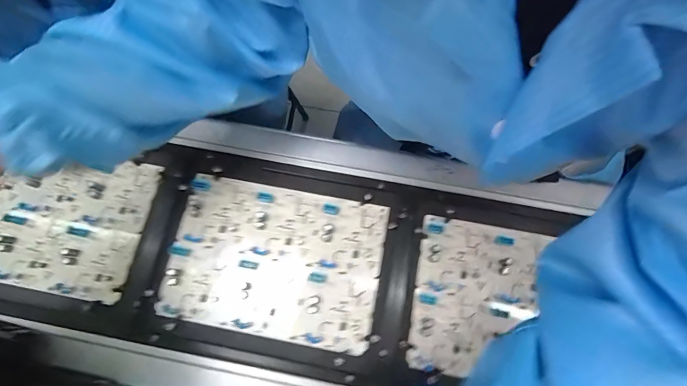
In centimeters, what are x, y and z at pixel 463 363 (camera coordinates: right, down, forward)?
(14.4, 20.5, 42.2)

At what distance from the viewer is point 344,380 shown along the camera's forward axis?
41.2 cm

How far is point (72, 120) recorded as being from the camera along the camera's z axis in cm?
26.0

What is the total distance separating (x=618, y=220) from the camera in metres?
0.242

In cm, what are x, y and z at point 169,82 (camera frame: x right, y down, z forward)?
(-14.2, -9.0, 28.6)

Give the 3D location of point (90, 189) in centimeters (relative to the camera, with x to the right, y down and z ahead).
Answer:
(-34.0, -0.5, 47.1)

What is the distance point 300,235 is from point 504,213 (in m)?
0.273

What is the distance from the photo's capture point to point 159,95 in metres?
0.285

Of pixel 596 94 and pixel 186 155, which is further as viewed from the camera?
pixel 186 155

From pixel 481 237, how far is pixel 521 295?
0.085 metres

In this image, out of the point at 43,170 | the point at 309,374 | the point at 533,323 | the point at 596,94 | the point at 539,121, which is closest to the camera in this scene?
the point at 596,94

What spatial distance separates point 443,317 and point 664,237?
272 millimetres

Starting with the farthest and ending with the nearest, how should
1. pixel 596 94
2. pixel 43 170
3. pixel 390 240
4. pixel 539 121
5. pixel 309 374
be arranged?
pixel 390 240, pixel 309 374, pixel 43 170, pixel 539 121, pixel 596 94

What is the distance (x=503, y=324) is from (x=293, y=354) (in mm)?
260

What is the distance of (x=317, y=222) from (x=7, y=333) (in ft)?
1.219

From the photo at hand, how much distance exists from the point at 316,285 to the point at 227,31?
30.3 cm

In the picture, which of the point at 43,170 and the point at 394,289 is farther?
the point at 394,289

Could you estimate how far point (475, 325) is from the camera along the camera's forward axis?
43.5 cm

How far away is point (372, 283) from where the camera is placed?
448mm

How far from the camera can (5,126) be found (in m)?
0.234

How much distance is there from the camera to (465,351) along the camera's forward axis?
42.7 centimetres

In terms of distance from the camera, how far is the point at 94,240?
45.9cm
